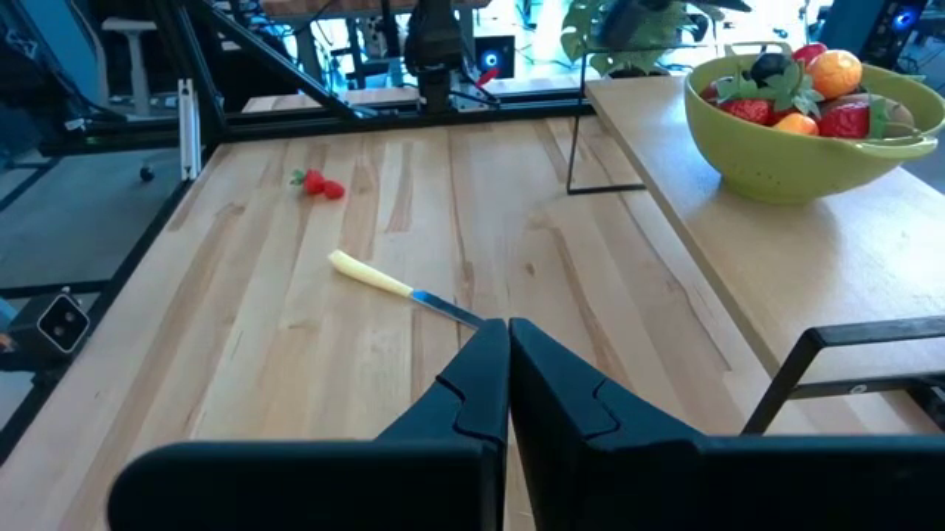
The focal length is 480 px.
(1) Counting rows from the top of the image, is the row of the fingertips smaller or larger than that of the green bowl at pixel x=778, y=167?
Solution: Larger.
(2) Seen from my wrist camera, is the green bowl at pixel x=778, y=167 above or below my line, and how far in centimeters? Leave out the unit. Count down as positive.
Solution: -0.9
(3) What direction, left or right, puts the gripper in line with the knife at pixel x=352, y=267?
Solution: left
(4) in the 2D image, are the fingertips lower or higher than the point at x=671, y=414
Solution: Higher.
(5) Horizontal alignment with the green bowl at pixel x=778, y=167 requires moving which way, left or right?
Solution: right
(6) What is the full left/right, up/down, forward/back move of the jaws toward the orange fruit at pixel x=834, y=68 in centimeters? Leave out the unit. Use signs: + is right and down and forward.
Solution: (21.2, -6.6, 21.8)
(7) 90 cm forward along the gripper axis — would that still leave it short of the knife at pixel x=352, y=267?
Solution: No.
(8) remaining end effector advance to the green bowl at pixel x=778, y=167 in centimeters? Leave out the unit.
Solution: 19.5
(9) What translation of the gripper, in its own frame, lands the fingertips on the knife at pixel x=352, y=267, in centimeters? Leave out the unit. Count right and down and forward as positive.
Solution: (-13.7, 12.8, 38.3)
